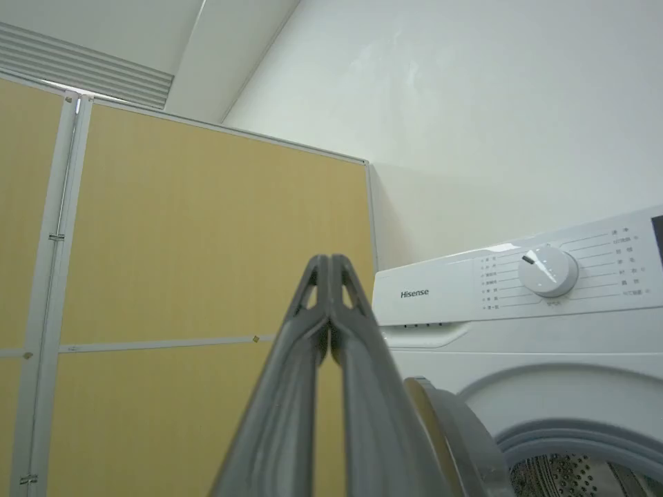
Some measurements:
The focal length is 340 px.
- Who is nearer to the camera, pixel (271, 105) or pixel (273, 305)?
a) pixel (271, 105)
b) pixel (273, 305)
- b) pixel (273, 305)
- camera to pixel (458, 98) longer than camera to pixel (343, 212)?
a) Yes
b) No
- b) No
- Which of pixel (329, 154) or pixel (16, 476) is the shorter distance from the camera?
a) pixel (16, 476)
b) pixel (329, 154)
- a) pixel (16, 476)
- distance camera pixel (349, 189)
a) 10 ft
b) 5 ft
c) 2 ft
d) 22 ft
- b) 5 ft
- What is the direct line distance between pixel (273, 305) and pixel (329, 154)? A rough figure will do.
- 2 ft.
